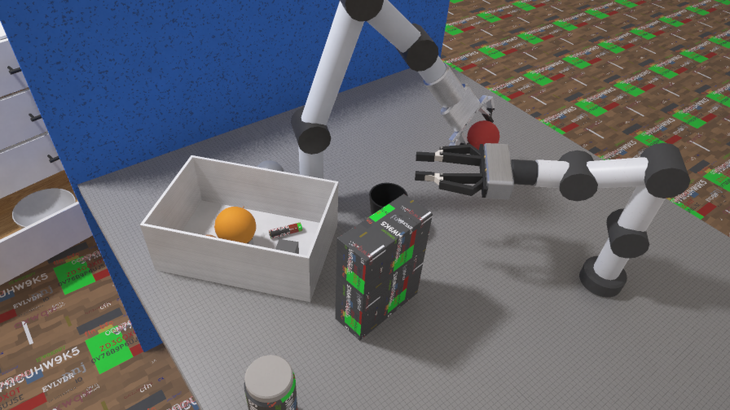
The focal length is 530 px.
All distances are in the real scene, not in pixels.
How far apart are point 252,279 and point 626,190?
86.9 cm

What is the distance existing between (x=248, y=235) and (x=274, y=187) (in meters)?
0.125

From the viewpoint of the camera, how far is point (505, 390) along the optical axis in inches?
33.75

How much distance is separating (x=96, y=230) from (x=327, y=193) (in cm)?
60.1

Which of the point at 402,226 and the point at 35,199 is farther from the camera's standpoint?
the point at 35,199

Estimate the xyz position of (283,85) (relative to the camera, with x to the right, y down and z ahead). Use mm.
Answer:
(-204, -300, 1345)

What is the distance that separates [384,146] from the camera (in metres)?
1.312

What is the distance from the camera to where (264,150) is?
127.3 cm

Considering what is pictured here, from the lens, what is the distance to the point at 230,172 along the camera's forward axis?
1061 mm

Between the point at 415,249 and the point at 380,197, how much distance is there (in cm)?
23.7

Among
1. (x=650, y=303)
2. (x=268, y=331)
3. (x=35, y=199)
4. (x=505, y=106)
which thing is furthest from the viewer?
(x=35, y=199)

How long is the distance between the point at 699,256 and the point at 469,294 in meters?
0.504

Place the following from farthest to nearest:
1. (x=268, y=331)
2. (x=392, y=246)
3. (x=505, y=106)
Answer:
(x=505, y=106) → (x=268, y=331) → (x=392, y=246)

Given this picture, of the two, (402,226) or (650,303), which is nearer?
(402,226)

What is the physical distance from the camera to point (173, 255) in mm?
953

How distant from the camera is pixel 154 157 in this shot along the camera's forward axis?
4.049 ft

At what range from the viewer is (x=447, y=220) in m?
1.133

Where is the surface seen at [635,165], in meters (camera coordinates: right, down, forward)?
(0.427, -0.062, 0.845)

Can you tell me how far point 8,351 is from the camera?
1.588 m

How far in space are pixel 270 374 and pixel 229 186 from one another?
48.5 centimetres

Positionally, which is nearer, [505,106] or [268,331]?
[268,331]

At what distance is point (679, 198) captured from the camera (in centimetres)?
226.0

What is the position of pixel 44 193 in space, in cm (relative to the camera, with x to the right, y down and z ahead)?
(-105.4, -3.9, 175.8)
